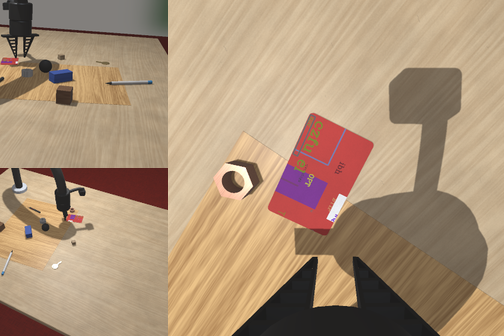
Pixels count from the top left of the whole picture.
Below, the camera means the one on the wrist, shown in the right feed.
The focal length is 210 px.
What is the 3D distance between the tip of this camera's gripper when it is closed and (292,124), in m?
0.10

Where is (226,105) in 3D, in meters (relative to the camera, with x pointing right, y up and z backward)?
(-0.082, 0.047, -0.157)

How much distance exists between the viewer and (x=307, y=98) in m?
0.15

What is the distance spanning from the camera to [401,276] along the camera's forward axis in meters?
0.18

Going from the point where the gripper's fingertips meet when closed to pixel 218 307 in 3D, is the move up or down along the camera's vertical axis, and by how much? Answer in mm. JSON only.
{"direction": "down", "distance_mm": 60}

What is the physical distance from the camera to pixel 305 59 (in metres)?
0.15

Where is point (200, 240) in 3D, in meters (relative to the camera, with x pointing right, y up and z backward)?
(-0.115, -0.061, -0.177)

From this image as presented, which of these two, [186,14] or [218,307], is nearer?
[186,14]

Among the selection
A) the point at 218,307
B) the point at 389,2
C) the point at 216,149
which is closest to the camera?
the point at 389,2

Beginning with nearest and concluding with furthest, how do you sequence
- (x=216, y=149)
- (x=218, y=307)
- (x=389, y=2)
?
(x=389, y=2) < (x=216, y=149) < (x=218, y=307)

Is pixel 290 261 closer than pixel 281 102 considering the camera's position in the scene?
No

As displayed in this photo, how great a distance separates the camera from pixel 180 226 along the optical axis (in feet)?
0.58

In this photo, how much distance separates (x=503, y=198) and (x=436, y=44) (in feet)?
0.42

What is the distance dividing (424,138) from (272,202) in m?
0.13

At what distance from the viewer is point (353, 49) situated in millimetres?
148

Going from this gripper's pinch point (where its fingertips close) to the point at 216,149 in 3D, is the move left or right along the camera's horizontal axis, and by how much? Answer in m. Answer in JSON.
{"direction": "left", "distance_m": 0.093}

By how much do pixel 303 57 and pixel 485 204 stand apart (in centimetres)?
18.0

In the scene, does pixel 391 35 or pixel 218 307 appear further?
pixel 218 307

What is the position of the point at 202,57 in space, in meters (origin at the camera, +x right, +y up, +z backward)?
(-0.097, 0.080, -0.151)

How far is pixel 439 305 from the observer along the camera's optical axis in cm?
18.4

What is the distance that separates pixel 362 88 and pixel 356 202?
88 mm

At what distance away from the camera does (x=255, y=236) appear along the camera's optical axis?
0.17 meters

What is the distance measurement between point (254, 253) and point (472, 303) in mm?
196

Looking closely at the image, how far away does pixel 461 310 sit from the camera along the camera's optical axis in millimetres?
185

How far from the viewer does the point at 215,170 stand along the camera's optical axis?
0.545ft

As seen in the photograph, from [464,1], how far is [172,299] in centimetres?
33.3

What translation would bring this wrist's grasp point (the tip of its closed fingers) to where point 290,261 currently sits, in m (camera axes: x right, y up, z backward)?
(-0.038, -0.014, -0.028)
